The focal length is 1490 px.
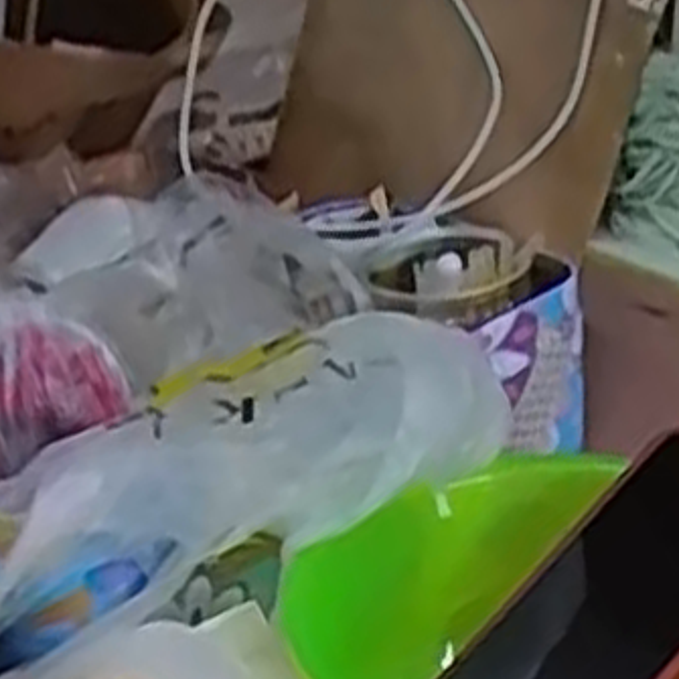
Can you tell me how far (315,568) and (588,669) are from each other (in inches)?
6.20

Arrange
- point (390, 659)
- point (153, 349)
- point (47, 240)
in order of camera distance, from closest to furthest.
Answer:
point (390, 659) → point (153, 349) → point (47, 240)

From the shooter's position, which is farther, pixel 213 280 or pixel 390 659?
pixel 213 280

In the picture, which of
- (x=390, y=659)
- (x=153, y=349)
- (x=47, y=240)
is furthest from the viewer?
(x=47, y=240)

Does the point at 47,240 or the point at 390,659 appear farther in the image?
the point at 47,240

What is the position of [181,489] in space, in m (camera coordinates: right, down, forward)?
(-0.059, 0.056, 0.554)

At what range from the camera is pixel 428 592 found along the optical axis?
591 mm

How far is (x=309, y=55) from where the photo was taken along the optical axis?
92.4cm

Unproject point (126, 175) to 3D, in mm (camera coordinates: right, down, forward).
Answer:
(-136, -103, 967)

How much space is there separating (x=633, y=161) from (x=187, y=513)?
333mm

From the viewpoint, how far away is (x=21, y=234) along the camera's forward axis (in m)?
0.838

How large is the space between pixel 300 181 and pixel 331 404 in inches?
14.10

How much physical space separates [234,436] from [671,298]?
0.932 ft

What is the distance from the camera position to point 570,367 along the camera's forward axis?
71.6 cm

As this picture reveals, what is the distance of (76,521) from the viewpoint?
0.545 metres

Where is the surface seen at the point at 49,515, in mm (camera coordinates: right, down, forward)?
(-107, 65, 545)

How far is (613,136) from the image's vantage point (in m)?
0.785

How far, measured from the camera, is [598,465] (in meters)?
0.616

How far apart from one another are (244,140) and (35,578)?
2.003ft

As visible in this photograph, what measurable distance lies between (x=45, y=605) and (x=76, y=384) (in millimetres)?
122

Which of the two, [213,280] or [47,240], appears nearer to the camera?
[213,280]

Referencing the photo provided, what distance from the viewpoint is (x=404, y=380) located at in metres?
0.558

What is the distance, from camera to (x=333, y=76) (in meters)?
0.903
